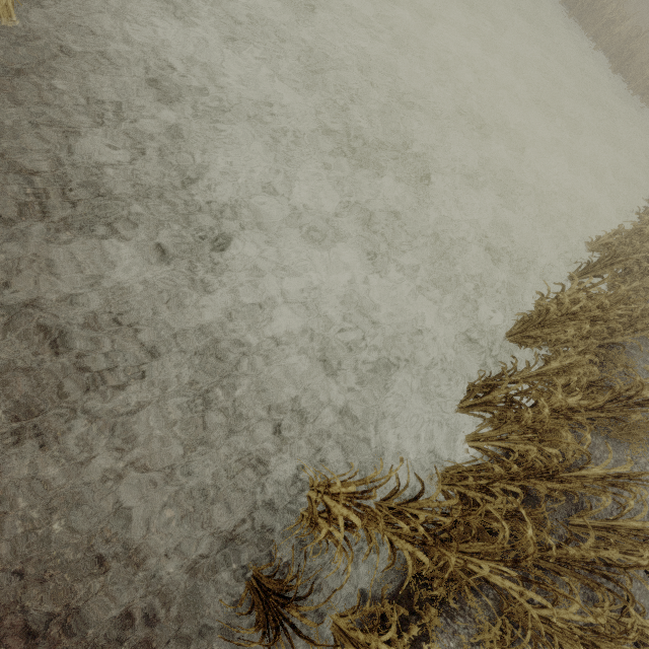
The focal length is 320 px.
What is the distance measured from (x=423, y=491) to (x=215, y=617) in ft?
8.28

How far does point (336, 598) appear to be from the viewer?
383 cm

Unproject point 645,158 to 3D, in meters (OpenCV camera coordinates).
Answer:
(16.03, -8.28, 16.20)

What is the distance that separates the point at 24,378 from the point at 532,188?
1260 cm

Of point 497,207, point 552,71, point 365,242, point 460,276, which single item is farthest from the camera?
point 552,71

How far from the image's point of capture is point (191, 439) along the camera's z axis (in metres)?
3.78

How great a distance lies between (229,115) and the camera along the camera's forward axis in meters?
5.75

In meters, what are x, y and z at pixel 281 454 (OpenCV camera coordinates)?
(-0.55, 1.67, 4.15)

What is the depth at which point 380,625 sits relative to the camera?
12.5 ft

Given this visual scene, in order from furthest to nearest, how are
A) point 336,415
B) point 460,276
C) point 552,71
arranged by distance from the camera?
point 552,71 > point 460,276 > point 336,415

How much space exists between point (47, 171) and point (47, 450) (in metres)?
3.39

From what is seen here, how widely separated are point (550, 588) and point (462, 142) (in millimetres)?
9939

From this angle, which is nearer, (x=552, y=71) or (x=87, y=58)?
(x=87, y=58)

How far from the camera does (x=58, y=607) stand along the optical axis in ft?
9.48

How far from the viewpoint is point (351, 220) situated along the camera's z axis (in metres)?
6.17

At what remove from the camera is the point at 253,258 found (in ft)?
16.3

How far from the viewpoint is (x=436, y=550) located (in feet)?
9.78

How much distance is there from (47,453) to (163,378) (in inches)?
48.6

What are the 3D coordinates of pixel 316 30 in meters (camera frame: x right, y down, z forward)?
(-0.18, -7.11, 7.86)

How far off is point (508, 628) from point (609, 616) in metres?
1.73

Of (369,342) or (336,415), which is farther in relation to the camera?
(369,342)

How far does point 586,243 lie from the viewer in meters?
9.50
